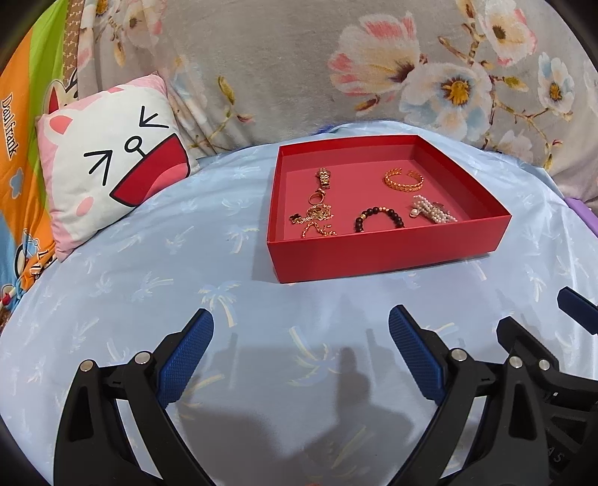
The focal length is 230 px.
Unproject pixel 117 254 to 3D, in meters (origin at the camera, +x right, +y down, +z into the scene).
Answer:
(-0.262, 0.016, 0.255)

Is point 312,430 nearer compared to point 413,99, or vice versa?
point 312,430

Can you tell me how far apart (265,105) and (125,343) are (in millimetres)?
470

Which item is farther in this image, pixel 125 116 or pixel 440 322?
pixel 125 116

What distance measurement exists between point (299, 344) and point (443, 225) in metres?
0.15

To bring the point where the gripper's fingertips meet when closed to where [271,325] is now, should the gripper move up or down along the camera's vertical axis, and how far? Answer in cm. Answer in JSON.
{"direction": "down", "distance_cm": 2.8}

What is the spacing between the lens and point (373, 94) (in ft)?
1.19

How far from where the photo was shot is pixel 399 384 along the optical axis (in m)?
0.12

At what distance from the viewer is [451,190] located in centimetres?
26.3

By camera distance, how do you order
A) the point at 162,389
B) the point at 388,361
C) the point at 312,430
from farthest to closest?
1. the point at 388,361
2. the point at 312,430
3. the point at 162,389

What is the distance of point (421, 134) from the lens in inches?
14.63

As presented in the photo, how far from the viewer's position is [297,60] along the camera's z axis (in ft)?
1.09

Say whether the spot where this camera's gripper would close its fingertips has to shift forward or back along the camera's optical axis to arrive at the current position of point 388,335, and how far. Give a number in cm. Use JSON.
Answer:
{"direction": "forward", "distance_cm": 1.9}

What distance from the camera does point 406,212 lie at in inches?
10.03

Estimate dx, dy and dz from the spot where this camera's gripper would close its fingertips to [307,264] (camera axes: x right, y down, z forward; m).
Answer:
(0.007, -0.017, 0.054)

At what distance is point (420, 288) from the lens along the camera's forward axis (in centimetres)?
17.9

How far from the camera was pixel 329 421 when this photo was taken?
105 millimetres

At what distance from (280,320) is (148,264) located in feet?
0.60

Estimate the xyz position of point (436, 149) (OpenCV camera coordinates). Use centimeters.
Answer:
(20.6, -13.9, 27.9)

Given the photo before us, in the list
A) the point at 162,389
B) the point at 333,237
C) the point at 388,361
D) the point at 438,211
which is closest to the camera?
the point at 162,389

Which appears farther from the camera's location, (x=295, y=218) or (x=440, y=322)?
(x=295, y=218)

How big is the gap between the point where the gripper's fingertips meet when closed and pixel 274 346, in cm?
4.8

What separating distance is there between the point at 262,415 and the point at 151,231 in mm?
296

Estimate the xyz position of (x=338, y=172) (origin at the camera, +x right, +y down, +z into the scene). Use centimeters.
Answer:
(6.3, -11.1, 34.8)

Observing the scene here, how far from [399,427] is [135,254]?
33.6cm

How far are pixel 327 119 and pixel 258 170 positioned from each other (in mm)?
192

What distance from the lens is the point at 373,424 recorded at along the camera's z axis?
0.10 metres
